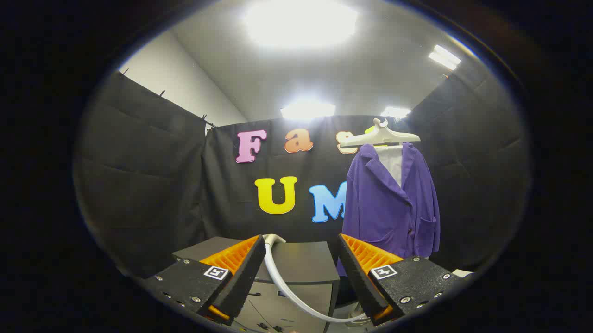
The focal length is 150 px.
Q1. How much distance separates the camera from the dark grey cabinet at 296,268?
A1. about 33.3 cm

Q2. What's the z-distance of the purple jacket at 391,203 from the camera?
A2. about 44.6 cm

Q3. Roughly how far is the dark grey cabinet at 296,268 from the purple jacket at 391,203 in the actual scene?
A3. about 38.5 cm

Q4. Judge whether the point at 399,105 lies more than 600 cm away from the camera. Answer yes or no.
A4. no

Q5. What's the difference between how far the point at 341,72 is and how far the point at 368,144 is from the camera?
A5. about 120.1 cm

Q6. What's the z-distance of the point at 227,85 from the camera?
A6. about 161.2 cm

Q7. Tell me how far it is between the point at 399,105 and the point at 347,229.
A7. about 350.6 cm

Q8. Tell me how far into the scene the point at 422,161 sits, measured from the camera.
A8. about 46.9 cm

